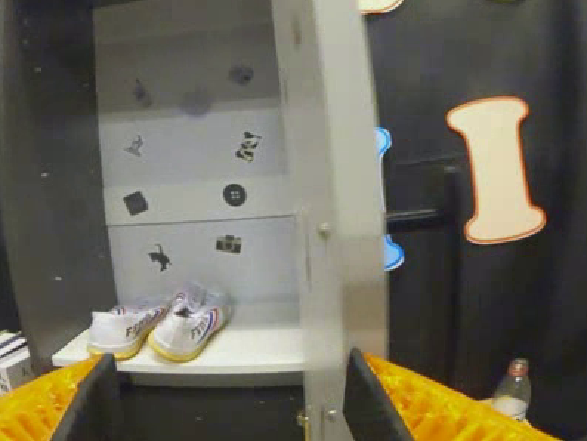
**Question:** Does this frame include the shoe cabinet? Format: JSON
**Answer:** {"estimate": true}

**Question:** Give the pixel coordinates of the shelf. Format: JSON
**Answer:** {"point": [244, 352]}

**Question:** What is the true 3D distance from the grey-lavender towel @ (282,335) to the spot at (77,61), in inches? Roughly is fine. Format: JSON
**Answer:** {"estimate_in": null}

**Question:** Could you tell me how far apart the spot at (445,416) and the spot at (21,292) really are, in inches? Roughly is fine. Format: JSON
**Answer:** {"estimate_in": 21}

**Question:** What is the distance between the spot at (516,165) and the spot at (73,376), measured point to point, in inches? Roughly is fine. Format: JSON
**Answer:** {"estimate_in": 36}

